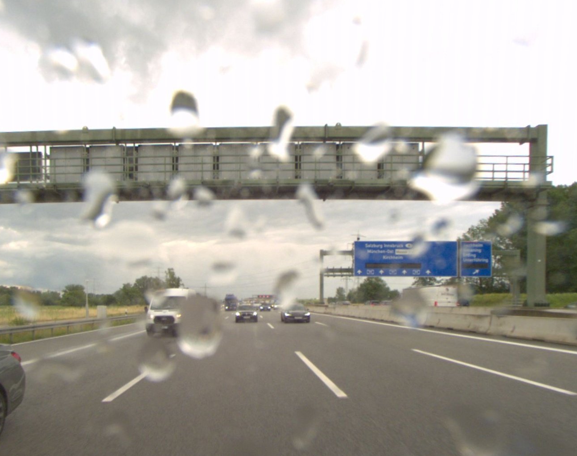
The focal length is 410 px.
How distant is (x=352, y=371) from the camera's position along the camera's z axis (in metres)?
9.17

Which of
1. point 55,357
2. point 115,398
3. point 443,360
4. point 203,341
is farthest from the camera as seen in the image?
point 203,341

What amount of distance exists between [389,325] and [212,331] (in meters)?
11.1

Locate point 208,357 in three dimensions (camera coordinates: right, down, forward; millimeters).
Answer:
(-2437, 3923, 11721)

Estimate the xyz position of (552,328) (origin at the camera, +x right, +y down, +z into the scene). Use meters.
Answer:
(8.53, 3.38, 14.03)

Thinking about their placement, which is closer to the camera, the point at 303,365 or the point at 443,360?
the point at 303,365

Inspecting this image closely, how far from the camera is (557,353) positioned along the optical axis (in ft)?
40.3

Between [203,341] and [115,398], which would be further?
[203,341]

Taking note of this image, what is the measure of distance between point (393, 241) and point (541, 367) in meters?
59.0

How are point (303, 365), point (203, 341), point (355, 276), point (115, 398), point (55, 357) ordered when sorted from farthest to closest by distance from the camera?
1. point (355, 276)
2. point (203, 341)
3. point (55, 357)
4. point (303, 365)
5. point (115, 398)

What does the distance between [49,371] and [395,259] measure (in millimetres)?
62327

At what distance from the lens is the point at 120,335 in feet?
66.5

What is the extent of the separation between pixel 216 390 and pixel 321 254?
60906 millimetres

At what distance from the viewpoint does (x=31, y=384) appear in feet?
25.3

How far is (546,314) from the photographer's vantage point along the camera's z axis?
16694mm

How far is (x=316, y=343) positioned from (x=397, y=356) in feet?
15.9

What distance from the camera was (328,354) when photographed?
40.6 feet

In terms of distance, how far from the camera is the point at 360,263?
66.4m

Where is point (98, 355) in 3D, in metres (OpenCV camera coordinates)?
(-6.40, 4.21, 12.43)

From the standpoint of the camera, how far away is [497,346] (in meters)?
14.2

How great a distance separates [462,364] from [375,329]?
42.6ft

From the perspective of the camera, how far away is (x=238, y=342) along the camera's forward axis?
52.0ft

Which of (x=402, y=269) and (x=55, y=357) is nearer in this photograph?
(x=55, y=357)
